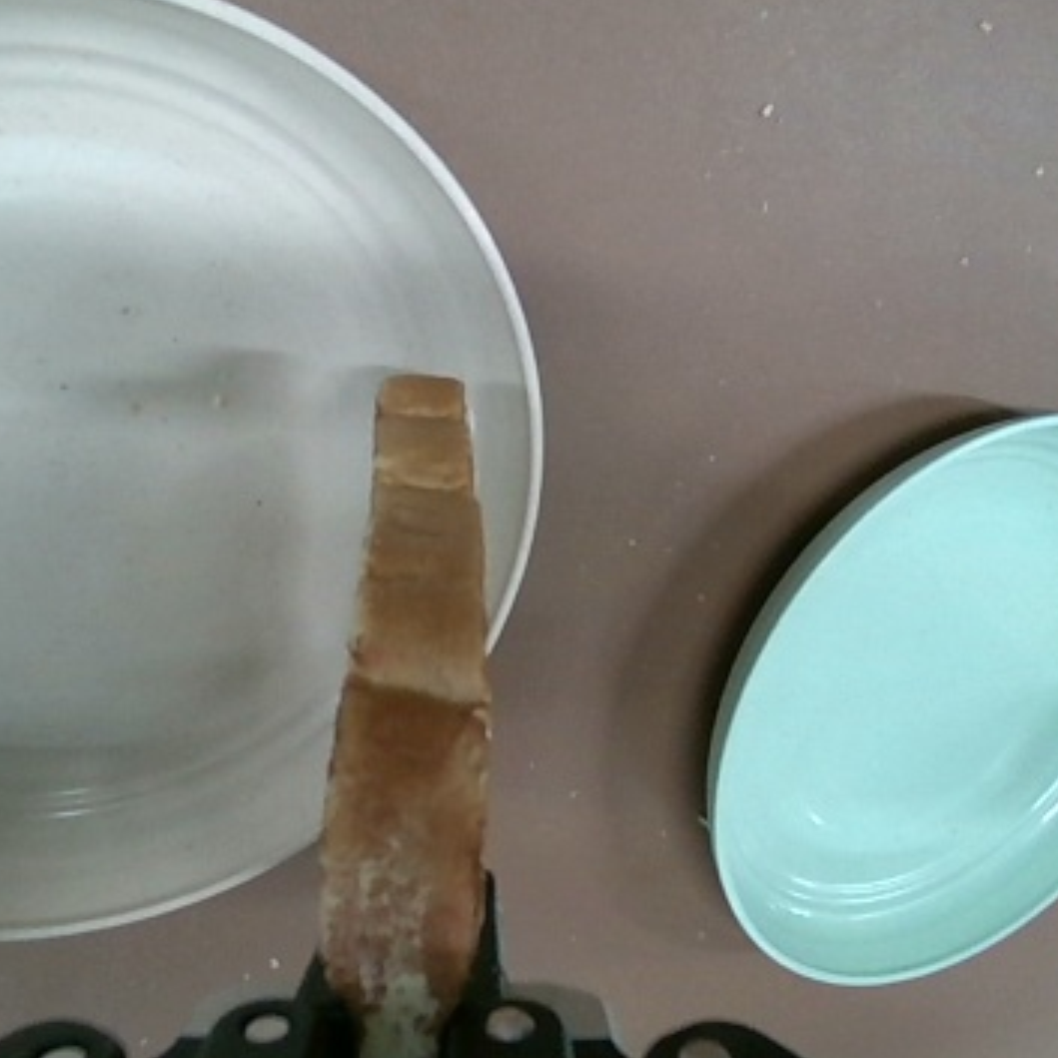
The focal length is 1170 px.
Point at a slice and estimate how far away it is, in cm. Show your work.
Position in the image: (412, 726)
Edge pixels: (327, 787), (485, 793)
Span in pixels = √((485 − 327)² + (793 − 787)²) = 158 px
True span ≈ 1.8 cm
Distance = focal length × true span / span in pixels = 1170 × 1.8 / 158 = 13.3 cm
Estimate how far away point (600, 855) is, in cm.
35.4
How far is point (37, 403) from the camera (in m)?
0.233
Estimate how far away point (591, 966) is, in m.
0.370
